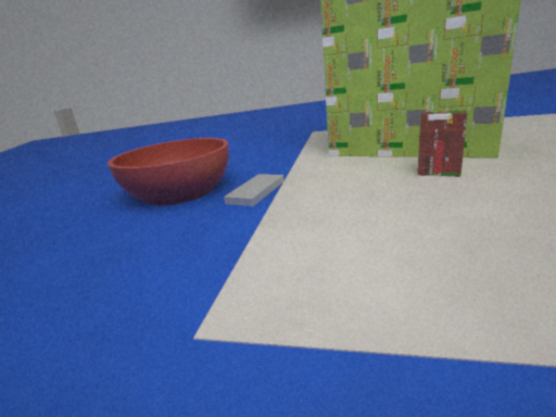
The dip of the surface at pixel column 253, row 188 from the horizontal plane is 1 degree.
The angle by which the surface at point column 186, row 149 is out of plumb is 10 degrees.
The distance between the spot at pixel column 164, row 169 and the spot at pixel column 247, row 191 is 68 millimeters.
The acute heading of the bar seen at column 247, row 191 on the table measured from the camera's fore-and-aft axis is 28 degrees.
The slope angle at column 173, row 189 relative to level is 61 degrees.
